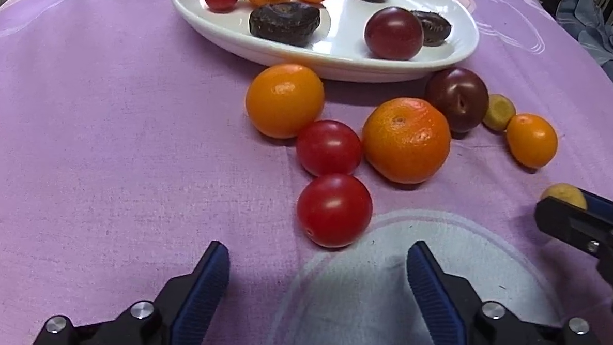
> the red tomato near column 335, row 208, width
~30 mm
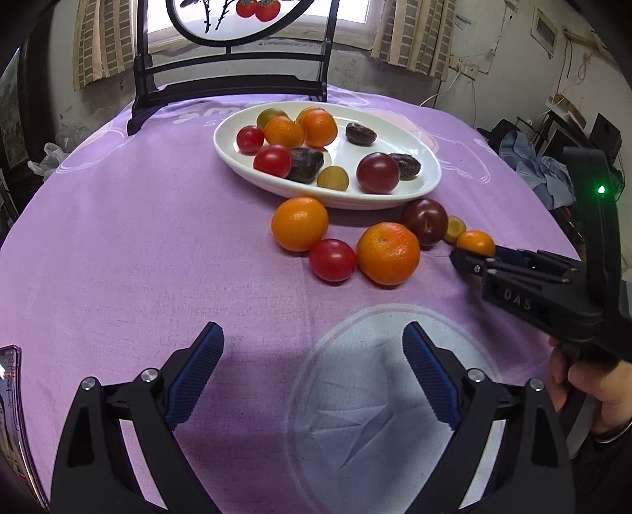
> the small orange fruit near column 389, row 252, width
~42 mm
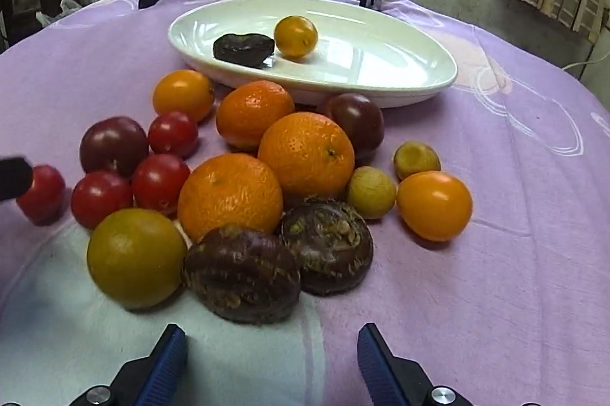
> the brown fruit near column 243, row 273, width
~40 mm
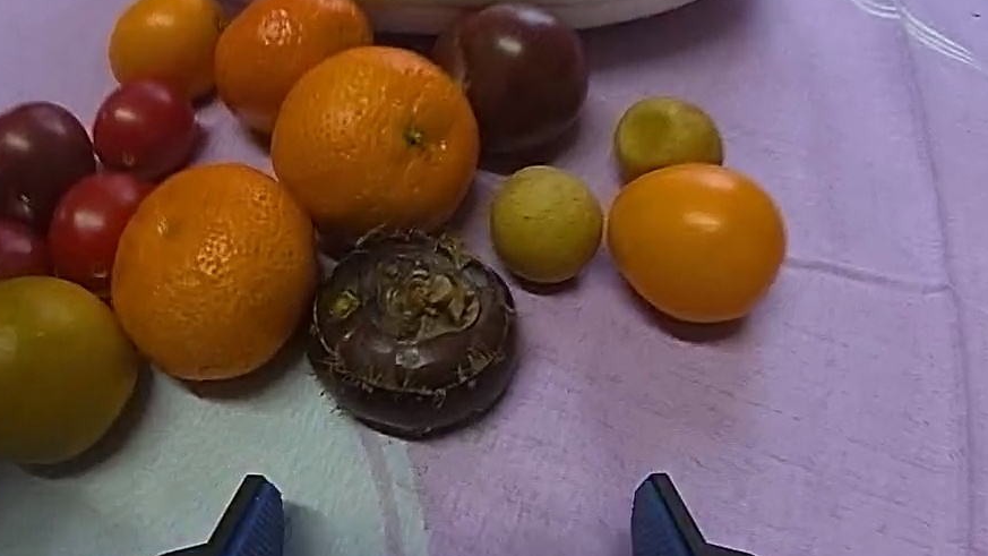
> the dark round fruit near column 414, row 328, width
~41 mm
